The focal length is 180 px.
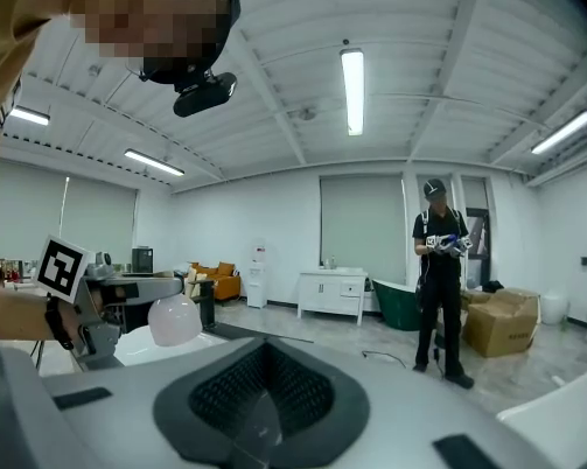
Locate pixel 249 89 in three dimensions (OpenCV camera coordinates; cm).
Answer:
(-42.7, -163.8, 165.2)

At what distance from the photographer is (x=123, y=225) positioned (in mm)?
3004

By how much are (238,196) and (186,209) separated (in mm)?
1613

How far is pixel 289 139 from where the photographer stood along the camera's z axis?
2.400m

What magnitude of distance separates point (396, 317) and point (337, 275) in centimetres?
103.9

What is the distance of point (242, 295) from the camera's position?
11.096 feet

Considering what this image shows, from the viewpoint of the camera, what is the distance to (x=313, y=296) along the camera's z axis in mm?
2570

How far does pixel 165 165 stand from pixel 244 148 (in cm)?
140.1

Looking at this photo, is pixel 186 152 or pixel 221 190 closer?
pixel 186 152

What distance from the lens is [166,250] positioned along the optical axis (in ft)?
12.812

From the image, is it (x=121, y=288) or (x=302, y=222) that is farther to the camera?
(x=302, y=222)

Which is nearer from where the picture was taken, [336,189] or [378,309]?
[378,309]

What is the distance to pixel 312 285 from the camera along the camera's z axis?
2591mm

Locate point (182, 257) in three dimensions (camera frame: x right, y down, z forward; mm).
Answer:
(-2806, 546, 3901)

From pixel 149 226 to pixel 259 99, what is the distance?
3.875 m

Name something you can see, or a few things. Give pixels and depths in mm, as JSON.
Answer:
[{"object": "bottle", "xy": [172, 319], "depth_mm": 180}]

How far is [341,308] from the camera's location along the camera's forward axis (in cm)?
245.9

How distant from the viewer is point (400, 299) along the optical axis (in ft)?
7.016
